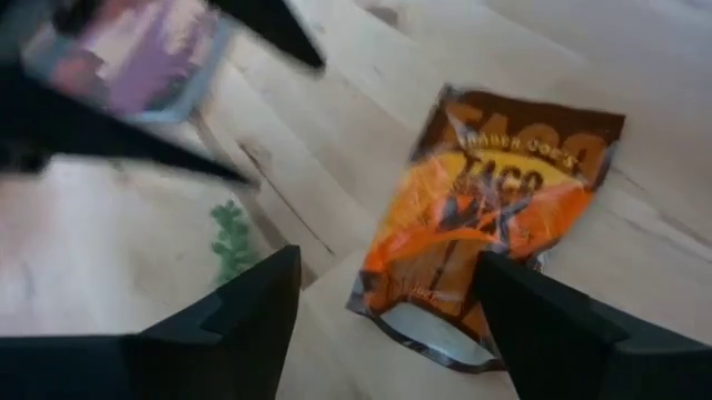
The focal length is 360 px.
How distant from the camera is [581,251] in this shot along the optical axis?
13.5 centimetres

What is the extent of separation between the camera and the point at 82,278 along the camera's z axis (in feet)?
0.612

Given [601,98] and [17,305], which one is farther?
[17,305]

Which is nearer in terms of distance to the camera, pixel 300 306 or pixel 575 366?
pixel 575 366

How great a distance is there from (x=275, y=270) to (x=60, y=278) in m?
0.175

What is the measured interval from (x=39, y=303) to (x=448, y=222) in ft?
0.693

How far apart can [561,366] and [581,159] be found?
100mm

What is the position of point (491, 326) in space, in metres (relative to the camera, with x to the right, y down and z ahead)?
(0.036, 0.033, 0.097)

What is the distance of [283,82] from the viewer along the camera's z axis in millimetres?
216

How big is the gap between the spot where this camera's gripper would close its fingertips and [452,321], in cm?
3.1

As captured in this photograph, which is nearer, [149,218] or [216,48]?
[149,218]

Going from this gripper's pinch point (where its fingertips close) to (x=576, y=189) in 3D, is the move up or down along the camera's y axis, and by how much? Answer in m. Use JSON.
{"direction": "up", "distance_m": 0.024}

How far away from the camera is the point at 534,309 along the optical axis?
77mm

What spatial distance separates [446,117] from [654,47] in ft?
0.332

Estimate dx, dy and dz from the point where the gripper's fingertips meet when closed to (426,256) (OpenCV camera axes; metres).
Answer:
(0.014, 0.001, 0.020)

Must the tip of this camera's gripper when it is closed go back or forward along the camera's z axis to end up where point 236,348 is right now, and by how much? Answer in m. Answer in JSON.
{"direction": "back", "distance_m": 0.048}

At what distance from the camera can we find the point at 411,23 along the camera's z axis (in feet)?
0.697

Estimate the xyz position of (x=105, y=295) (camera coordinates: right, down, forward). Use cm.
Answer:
(-12.6, 4.6, 17.8)

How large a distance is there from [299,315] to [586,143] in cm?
13.7

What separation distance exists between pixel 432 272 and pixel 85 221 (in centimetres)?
19.9

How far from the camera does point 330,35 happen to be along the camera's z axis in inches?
8.85

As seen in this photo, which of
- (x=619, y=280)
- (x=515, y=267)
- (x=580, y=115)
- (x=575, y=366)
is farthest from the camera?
(x=580, y=115)

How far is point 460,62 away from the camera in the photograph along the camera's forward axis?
0.623ft

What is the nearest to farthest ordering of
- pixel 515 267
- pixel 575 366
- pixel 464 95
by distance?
pixel 575 366 < pixel 515 267 < pixel 464 95

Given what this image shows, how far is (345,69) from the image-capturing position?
208 mm

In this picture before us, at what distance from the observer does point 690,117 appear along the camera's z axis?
14.7 centimetres

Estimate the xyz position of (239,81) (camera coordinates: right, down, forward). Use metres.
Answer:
(-0.074, -0.076, 0.226)
